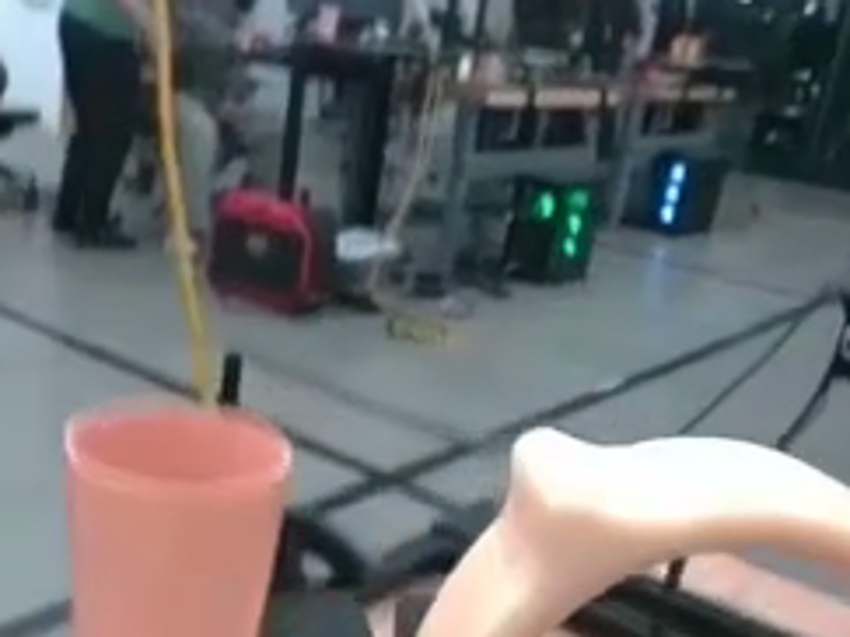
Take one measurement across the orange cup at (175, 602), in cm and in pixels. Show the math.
Real size ≈ 6.4 cm
Endpoints: (75, 602), (264, 602)
Apparent size = 264 - 75 = 189 px
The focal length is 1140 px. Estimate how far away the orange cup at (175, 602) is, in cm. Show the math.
Distance = focal length * real size / apparent size = 1140 * 6.4 / 189 = 38.6 cm
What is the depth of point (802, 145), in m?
5.516
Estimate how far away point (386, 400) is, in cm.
355.8
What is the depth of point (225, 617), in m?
0.379
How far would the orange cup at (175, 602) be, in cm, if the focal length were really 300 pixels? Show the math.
Distance = focal length * real size / apparent size = 300 * 6.4 / 189 = 10.2 cm
